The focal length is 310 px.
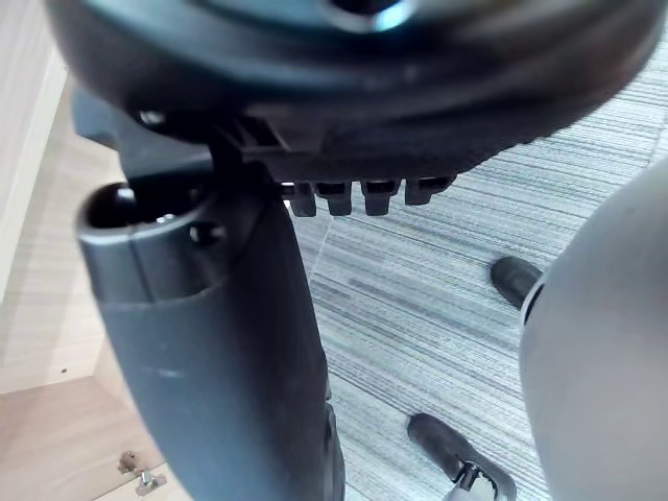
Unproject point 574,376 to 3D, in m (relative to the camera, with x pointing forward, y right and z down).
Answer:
(0.163, 0.122, 0.064)

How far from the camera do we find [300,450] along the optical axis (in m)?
0.08

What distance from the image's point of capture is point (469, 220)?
22.40 inches

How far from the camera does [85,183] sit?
2.049ft

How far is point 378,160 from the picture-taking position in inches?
2.77

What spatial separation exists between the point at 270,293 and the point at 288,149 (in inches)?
1.17

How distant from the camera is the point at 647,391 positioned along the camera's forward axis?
5.07 inches

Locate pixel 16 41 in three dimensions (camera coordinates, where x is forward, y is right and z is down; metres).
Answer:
(0.296, -0.319, -0.209)

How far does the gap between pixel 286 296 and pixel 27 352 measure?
0.86 meters

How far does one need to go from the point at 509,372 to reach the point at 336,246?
38.3 cm

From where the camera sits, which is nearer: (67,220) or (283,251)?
(283,251)

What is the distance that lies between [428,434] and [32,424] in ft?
2.45

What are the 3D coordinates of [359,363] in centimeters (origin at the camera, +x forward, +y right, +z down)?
(61.8, 3.8, 21.6)

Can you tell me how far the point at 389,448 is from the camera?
58.3 cm

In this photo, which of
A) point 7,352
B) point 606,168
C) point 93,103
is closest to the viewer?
point 93,103

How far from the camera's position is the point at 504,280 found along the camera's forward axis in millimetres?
511

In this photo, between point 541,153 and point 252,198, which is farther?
point 541,153

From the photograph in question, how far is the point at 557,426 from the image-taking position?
0.17 m

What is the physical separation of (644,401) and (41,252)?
0.83 meters

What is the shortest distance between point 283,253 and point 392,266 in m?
0.56

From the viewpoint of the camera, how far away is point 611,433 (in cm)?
14.0

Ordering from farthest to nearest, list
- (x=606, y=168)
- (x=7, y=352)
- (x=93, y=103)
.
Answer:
(x=7, y=352)
(x=606, y=168)
(x=93, y=103)
